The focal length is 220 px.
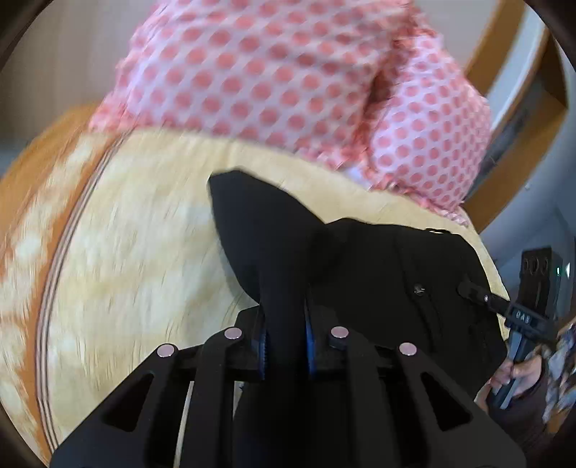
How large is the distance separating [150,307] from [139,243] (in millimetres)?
61

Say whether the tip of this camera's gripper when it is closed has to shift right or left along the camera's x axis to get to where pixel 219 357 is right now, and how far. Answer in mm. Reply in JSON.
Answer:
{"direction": "left", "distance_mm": 23}

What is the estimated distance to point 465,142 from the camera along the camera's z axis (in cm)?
37.2

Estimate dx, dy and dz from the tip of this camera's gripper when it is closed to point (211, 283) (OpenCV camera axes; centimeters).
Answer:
(-6.2, 0.6, 4.1)

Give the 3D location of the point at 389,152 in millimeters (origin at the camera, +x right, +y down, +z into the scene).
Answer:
(212, -170, 405)

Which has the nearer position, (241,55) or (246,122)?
(241,55)

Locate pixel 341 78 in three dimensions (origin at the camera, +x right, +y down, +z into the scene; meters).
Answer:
(0.089, -0.258, 0.294)

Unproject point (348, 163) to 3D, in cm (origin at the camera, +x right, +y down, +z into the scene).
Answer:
(10.8, -12.5, 37.0)

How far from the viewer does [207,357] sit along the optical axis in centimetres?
6.4

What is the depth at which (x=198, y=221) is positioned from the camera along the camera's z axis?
0.668ft

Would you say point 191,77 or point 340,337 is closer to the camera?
point 340,337

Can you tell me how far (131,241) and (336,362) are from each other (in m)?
0.186

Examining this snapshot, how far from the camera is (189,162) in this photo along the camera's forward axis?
0.821 ft

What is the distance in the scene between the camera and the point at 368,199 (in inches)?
14.00

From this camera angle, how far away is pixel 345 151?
37.4cm

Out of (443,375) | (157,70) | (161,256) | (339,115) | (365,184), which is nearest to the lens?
(443,375)

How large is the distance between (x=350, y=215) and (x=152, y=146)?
0.294 metres

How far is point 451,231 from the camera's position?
1.508ft

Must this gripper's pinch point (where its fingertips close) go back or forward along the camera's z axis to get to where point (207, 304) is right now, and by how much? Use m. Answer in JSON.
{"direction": "forward", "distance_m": 0.029}

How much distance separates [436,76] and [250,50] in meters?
0.380

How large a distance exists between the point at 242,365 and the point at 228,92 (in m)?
0.325

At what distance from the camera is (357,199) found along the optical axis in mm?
342

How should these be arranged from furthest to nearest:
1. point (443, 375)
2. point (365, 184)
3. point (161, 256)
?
point (365, 184)
point (161, 256)
point (443, 375)

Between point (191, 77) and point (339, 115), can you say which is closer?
point (191, 77)

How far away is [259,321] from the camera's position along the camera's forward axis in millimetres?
94

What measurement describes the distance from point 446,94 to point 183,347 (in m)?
0.589

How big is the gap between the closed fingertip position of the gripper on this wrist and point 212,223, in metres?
0.116
